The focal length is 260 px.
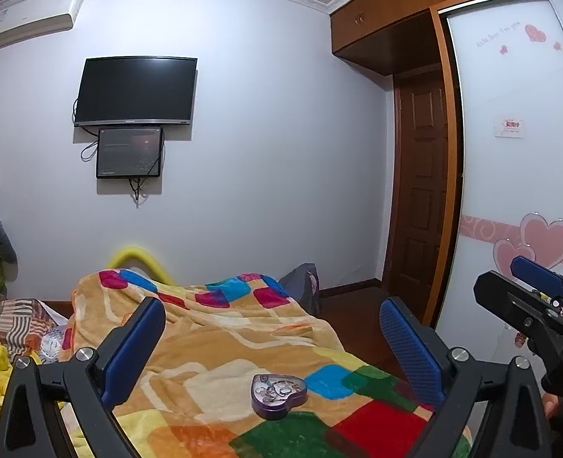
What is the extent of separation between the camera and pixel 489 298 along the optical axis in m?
0.10

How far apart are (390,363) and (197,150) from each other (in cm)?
173.5

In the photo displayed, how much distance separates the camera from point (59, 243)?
1.15 m

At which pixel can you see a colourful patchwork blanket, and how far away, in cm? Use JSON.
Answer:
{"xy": [255, 334], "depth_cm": 61.3}

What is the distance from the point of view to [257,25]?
1.45 metres

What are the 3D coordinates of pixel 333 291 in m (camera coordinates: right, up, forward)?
(0.449, -0.540, 2.171)

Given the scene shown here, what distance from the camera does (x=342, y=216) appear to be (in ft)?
6.79

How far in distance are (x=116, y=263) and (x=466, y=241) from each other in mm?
1922

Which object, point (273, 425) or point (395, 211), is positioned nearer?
point (273, 425)

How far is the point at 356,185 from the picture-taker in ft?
6.84

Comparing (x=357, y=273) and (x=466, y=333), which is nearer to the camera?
(x=466, y=333)

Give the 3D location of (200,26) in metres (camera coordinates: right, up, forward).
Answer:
(-0.531, 1.358, 1.281)

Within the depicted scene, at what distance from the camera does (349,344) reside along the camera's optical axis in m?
1.50

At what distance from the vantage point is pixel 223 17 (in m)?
1.33

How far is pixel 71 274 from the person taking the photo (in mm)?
1212

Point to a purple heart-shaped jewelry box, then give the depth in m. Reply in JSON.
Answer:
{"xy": [278, 395], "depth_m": 0.389}

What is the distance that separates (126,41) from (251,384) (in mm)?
1868

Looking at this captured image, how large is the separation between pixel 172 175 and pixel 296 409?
1.41m

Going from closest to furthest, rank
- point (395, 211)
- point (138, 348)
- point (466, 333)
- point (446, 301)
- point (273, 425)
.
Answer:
point (138, 348)
point (273, 425)
point (466, 333)
point (446, 301)
point (395, 211)
